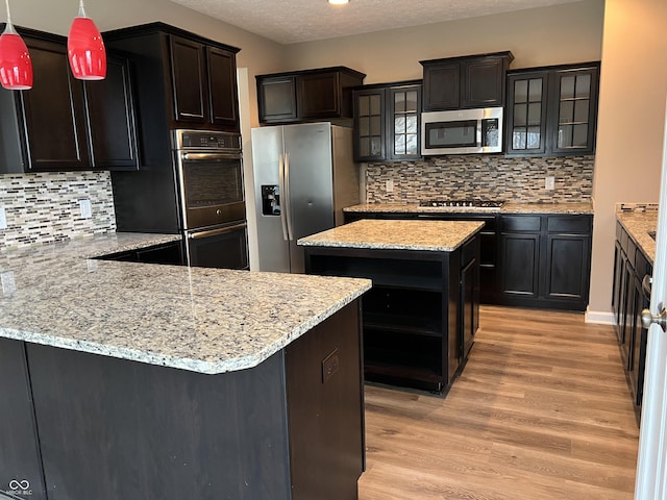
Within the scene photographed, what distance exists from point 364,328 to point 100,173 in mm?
2185

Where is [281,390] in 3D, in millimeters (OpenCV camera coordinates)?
(-138, 376, 1341)

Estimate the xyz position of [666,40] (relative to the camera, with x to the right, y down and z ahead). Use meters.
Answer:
(2.34, -1.47, 3.51)

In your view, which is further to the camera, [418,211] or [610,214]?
[418,211]

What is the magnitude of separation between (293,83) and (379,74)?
3.07 ft

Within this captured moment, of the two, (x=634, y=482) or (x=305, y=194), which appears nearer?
(x=634, y=482)

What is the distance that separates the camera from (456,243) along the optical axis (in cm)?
266

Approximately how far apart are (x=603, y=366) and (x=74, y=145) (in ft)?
11.8

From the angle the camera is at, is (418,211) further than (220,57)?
Yes

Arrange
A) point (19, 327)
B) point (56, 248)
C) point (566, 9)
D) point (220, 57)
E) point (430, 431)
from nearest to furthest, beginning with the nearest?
1. point (19, 327)
2. point (430, 431)
3. point (56, 248)
4. point (220, 57)
5. point (566, 9)

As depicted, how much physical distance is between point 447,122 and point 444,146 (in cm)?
22

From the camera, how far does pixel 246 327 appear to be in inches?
53.9

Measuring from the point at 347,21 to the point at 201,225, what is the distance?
261 centimetres

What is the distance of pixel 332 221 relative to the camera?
4.82m

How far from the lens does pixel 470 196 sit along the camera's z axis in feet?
16.6

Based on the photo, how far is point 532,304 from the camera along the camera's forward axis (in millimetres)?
4441

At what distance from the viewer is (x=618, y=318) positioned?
3469 millimetres

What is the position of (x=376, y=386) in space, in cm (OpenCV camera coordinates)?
(26, 83, 303)

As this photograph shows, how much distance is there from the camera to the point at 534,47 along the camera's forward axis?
464 cm

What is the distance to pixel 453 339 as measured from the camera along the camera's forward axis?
2.87 metres

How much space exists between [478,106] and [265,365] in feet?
12.7

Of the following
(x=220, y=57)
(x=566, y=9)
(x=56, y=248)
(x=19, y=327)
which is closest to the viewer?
(x=19, y=327)

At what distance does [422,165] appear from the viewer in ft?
17.2
